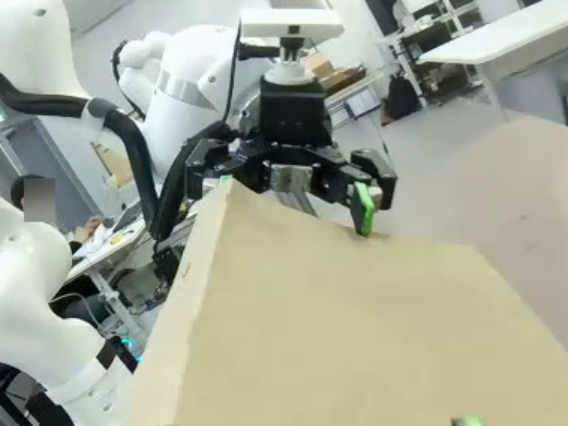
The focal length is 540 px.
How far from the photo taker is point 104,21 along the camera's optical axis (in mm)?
5396

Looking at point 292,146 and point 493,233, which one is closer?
point 292,146

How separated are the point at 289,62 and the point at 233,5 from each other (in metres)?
5.456

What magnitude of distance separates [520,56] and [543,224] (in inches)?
40.90

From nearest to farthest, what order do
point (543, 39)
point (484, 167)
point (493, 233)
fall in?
point (493, 233) < point (484, 167) < point (543, 39)

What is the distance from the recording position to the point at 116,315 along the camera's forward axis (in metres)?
2.202

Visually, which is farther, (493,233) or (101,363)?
(101,363)

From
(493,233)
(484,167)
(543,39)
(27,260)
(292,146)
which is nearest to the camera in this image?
(292,146)

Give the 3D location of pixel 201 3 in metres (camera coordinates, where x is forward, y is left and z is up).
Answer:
(5.420, 0.861, 2.240)

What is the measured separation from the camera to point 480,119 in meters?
3.364

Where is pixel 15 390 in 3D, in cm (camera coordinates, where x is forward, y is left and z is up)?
(206.4, 118.0, -74.8)

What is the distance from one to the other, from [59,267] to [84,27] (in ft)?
17.886

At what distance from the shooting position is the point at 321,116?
430 mm

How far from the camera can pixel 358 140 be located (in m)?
4.241

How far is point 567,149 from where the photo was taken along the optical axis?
0.627 m

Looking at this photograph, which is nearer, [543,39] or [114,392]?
[114,392]

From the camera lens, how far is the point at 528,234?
511mm

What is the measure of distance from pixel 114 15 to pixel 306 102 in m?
5.681

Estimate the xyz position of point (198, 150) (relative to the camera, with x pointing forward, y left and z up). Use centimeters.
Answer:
(41.1, 6.5, 4.9)

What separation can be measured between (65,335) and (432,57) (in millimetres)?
1458

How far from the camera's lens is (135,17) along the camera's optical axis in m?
5.410

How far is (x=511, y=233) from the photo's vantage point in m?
0.530
